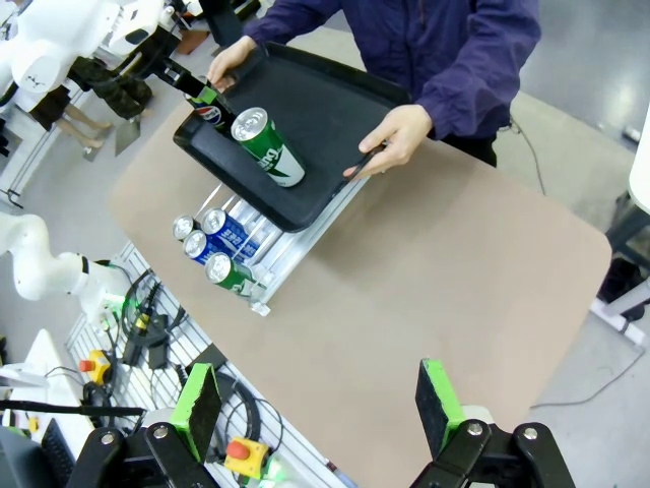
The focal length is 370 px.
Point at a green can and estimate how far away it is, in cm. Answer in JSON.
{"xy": [226, 273], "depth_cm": 58.1}
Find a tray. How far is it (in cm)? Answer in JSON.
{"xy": [323, 104], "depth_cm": 60.8}
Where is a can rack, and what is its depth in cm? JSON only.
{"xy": [280, 253], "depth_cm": 71.6}
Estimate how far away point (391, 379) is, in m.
0.578
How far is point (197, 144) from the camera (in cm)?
70.8
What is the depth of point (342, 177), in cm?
52.8
